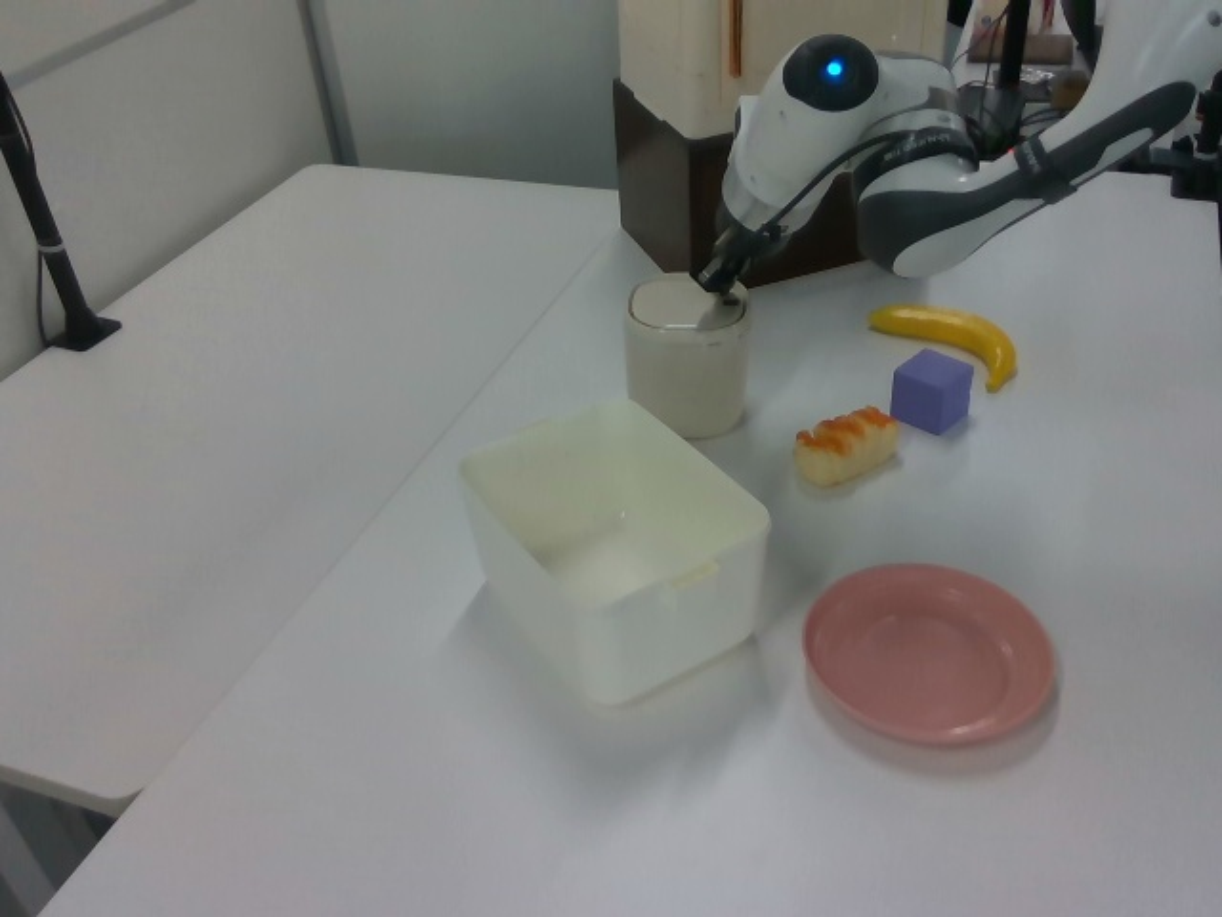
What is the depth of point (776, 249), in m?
1.083
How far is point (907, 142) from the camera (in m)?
0.920
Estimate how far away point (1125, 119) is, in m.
0.833
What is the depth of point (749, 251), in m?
1.081
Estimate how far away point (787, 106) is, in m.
0.894
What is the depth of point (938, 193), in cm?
90.2
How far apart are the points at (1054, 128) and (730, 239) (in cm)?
31.2
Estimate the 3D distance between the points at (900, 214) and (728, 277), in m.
0.286
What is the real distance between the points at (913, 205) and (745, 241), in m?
0.198
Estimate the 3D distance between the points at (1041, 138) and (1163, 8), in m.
0.114
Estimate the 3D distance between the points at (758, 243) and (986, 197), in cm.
23.2
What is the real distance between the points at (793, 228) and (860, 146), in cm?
10.6
